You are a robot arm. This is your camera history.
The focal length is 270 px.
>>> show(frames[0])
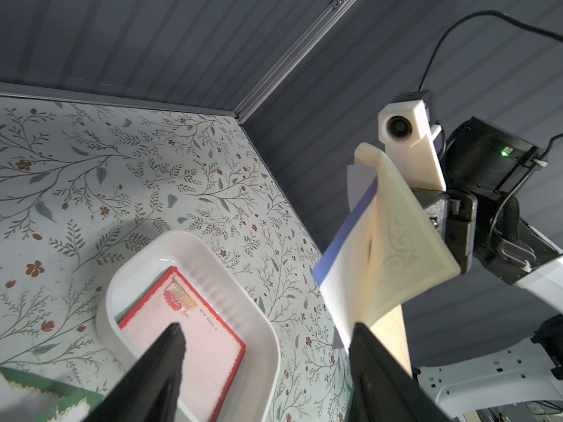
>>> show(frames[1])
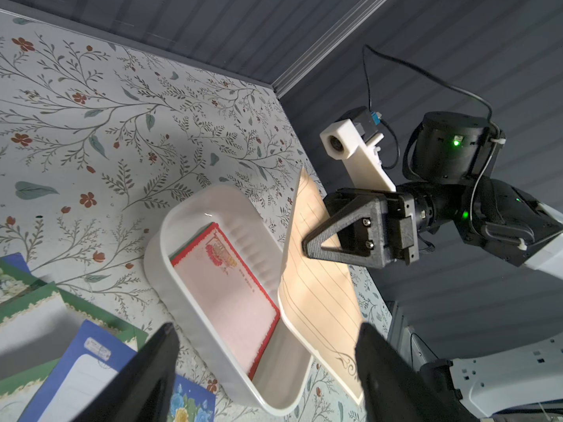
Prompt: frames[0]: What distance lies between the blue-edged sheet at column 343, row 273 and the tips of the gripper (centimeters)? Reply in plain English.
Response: About 6.1 cm from the blue-edged sheet at column 343, row 273.

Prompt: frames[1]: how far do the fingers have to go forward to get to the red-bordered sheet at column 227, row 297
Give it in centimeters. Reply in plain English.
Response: 19.3 cm.

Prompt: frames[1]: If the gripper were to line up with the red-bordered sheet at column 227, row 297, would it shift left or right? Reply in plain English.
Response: I'd say left.

